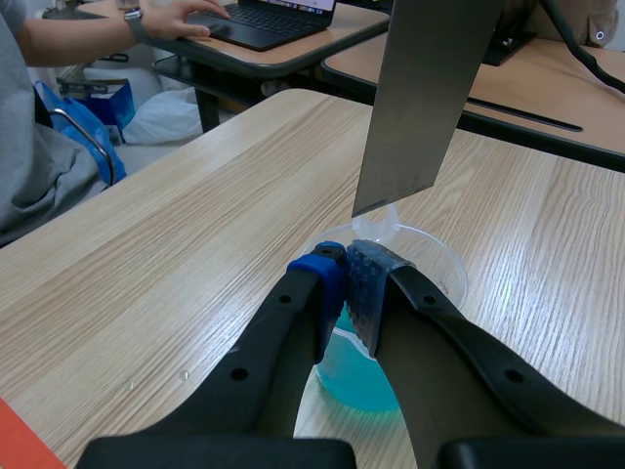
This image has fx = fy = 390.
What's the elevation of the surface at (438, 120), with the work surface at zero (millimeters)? 179
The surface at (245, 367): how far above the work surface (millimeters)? 178
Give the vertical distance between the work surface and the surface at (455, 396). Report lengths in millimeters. 169
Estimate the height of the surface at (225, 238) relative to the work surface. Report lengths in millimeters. 0
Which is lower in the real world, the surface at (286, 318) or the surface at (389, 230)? surface at (389, 230)
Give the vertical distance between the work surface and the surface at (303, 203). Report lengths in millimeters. 0
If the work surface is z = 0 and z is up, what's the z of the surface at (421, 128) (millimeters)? 178
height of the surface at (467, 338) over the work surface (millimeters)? 176
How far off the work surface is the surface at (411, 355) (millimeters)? 161
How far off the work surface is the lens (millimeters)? 241
